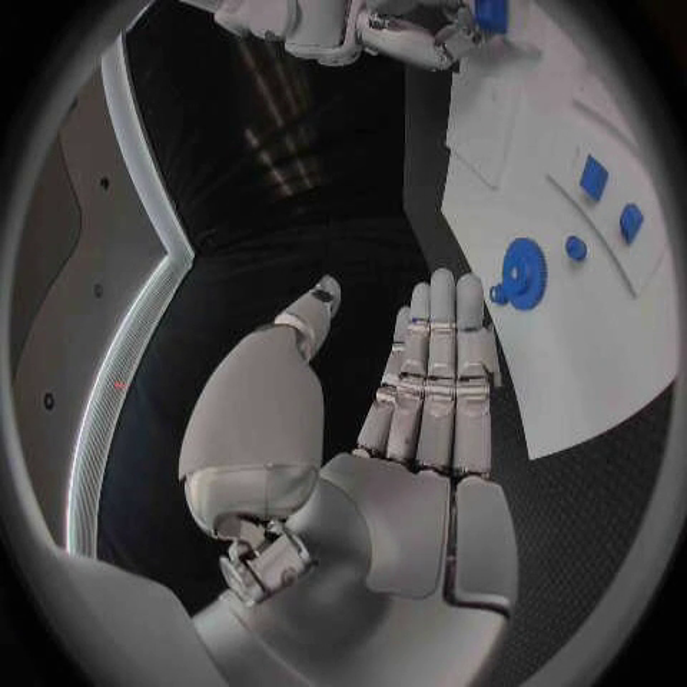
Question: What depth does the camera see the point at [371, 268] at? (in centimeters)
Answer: 106.6 cm, roughly.

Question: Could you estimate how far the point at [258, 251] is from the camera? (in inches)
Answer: Estimated at 52.9 in.

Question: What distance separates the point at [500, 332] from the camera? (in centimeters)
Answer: 20.5 cm, roughly.

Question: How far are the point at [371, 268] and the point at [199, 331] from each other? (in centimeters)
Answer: Roughly 115.2 cm in a straight line.

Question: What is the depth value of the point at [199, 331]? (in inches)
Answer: 42.2 in from the camera.

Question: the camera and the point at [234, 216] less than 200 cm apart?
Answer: yes

